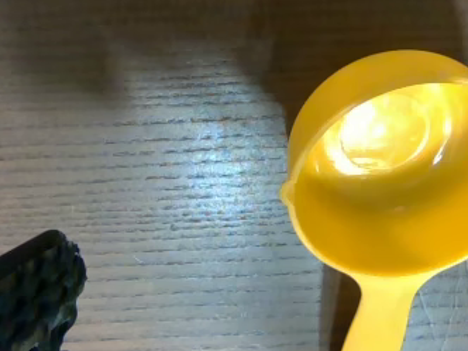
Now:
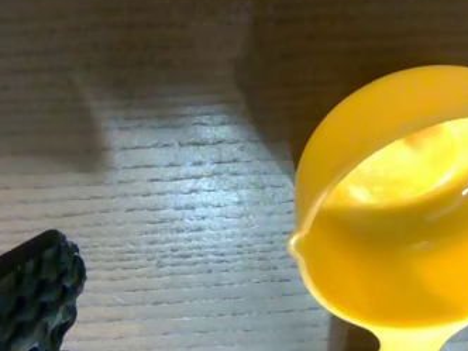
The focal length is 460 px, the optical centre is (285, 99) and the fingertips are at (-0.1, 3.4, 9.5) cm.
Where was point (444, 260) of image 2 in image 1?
[418, 223]
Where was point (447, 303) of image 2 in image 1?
[419, 258]
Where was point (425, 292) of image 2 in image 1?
[400, 248]
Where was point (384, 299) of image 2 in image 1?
[365, 252]
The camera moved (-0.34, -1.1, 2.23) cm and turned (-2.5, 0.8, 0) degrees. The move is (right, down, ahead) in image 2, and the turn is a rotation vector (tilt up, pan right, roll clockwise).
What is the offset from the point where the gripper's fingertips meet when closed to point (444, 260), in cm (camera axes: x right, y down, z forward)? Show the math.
In image 1: (418, 223)
Lens distortion: small
With the camera's turn undone = (418, 223) rotated by (2.5, -0.8, 0) degrees = (410, 201)
Shift in y = 201 − 260 = -59 px
Pixels from centre = 201 − 99 = 102 px
Depth = (focal length × move down − pixels from centre × move ahead) / shift = (460 × (-1.1) − 102 × 2.23) / (-59) = (-506 − 227.46) / (-59) = -733.46 / (-59) = 12.4 cm
Right of the camera = (x − centre x) × depth / focal length = (444 − 285) × 12.4 / 460 = 4.3 cm
Down from the camera = (y − centre y) × depth / focal length = (260 − 99) × 12.4 / 460 = 4.3 cm
Offset = (right, down, depth) − fingertips = (4.3, 4.3, 12.4) − (-0.1, 3.4, 9.5) = (4.4, 0.9, 2.9) cm
Between the fingers? no
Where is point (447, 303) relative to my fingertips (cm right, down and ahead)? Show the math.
In image 1: (419, 258)
Lens distortion: small
With the camera's turn undone = (419, 258) rotated by (2.5, -0.8, 0) degrees = (410, 235)
Shift in y = 235 − 303 = -68 px
Pixels from centre = 235 − 99 = 136 px
Depth = (focal length × move down − pixels from centre × move ahead) / shift = (460 × (-1.1) − 136 × 2.23) / (-68) = (-506 − 303.28) / (-68) = -809.28 / (-68) = 11.9 cm
Right of the camera = (x − centre x) × depth / focal length = (447 − 285) × 11.9 / 460 = 4.2 cm
Down from the camera = (y − centre y) × depth / focal length = (303 − 99) × 11.9 / 460 = 5.3 cm
Offset = (right, down, depth) − fingertips = (4.2, 5.3, 11.9) − (-0.1, 3.4, 9.5) = (4.3, 1.9, 2.4) cm
Between the fingers? no
